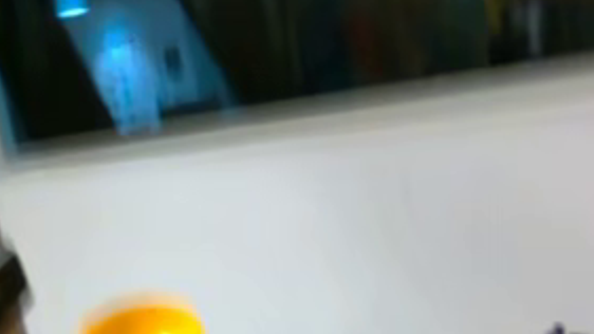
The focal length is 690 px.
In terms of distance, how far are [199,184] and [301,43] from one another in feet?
0.64

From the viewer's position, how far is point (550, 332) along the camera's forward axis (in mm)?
580

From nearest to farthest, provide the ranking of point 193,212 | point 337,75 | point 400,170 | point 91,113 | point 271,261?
point 400,170
point 337,75
point 271,261
point 193,212
point 91,113

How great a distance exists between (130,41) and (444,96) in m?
0.42

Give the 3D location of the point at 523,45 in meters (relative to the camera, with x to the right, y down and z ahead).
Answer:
(0.174, -0.096, 0.580)

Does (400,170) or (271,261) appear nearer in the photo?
(400,170)

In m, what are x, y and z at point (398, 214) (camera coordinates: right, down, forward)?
(0.087, 0.042, 0.635)

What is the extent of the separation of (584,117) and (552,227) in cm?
8.6

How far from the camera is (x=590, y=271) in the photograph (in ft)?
1.82

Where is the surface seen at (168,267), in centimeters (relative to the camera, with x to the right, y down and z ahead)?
(-15.9, 12.3, 82.7)

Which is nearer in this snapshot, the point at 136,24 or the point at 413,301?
the point at 413,301

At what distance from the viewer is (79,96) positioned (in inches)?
36.52

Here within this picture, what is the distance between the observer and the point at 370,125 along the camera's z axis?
63.3 centimetres

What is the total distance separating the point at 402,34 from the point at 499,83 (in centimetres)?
10.2

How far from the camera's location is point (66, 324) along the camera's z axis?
995 millimetres

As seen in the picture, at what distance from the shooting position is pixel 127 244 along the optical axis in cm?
86.5

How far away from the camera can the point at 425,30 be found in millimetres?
622

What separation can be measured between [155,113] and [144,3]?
0.442ft

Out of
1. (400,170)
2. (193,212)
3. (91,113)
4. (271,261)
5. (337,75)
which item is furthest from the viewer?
(91,113)

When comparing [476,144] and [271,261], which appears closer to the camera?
[476,144]

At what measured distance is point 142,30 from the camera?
0.82 m

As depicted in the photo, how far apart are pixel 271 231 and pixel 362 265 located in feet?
0.35

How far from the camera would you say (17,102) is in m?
1.02
